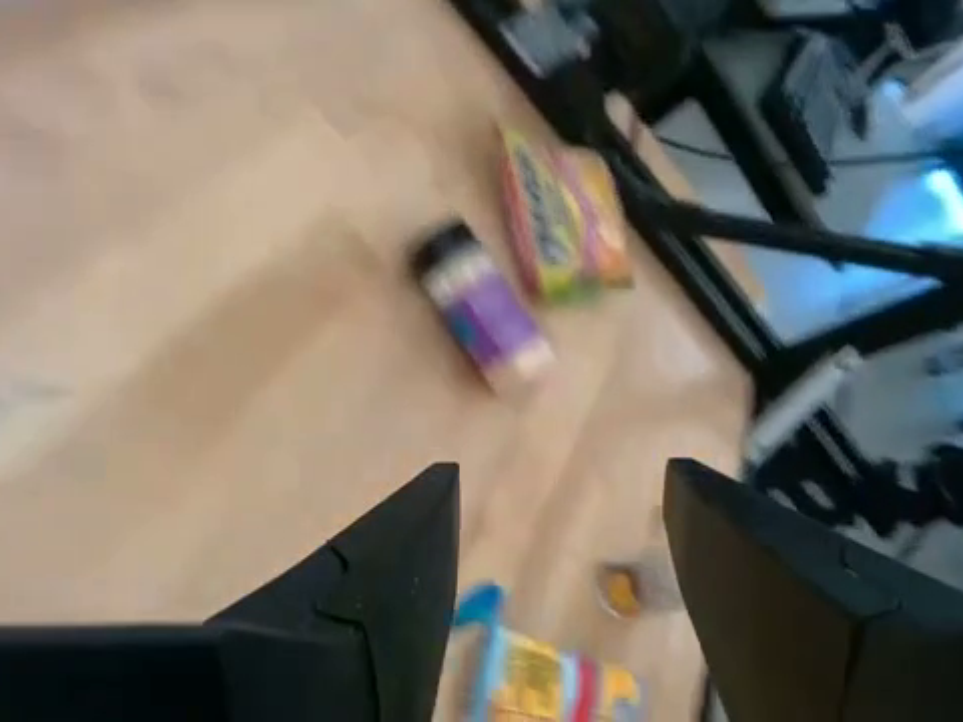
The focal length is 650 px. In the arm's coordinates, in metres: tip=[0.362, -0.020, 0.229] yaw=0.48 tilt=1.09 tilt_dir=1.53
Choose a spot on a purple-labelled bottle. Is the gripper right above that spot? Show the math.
Purple-labelled bottle: at (488, 319)
Where the gripper would land: (129, 633)
Error right in the image: about 0.144 m
Error up in the image: about 0.191 m
Image right, in the arm's axes = (cos(yaw), sin(yaw)) = (cos(0.48), sin(0.48)) = (0.887, 0.462)
Image up, in the arm's axes = (-sin(yaw), cos(yaw)) = (-0.462, 0.887)
Move = error right * image right + error up * image up = 0.144 * (0.887, 0.462) + 0.191 * (-0.462, 0.887) = (0.039, 0.236) m
New position = tip + move = (0.362, -0.020) + (0.039, 0.236) = (0.401, 0.216) m
Length of the move = sqrt(0.039^2 + 0.236^2) = 0.239 m
Lined up (within 0.02 m)? 0.239 >= 0.02, so no
